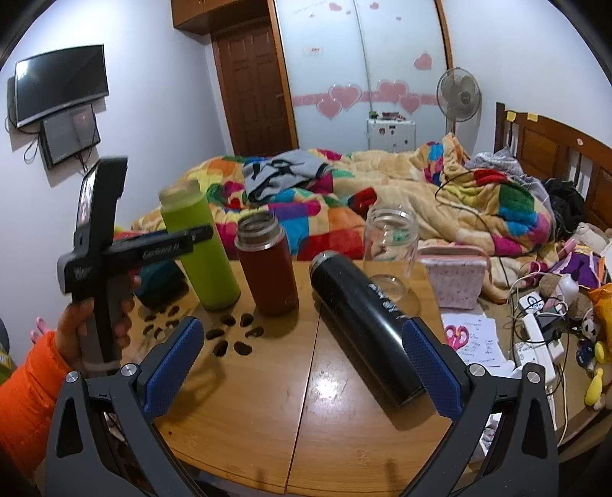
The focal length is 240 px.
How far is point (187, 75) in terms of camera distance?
174.6 cm

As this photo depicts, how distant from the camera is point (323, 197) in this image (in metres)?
0.669

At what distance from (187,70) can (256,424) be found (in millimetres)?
2850

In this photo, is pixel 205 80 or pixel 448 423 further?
pixel 205 80

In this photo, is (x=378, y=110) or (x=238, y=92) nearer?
(x=378, y=110)

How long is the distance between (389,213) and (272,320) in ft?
0.662

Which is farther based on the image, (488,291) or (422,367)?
(488,291)

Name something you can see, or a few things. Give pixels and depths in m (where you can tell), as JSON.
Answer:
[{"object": "red-brown open flask", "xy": [268, 263], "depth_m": 0.257}, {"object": "clear glass jar", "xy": [390, 249]}, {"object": "black flask", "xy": [363, 325], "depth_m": 0.217}, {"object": "pink box", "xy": [454, 275], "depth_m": 0.419}, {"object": "green cup", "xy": [202, 244]}]

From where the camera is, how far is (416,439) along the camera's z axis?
5.85 inches

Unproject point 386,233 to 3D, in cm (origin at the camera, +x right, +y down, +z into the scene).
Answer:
(9.8, -2.3, 25.5)

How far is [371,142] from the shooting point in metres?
1.565

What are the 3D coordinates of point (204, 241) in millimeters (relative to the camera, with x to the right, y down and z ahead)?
(-110, -15, 255)

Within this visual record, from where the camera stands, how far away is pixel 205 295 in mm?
311

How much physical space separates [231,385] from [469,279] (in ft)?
1.588

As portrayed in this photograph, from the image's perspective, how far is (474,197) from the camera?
0.573 meters

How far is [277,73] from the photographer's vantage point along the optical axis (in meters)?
2.125

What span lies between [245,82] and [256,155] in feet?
3.225

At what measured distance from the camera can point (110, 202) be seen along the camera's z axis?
0.144 m
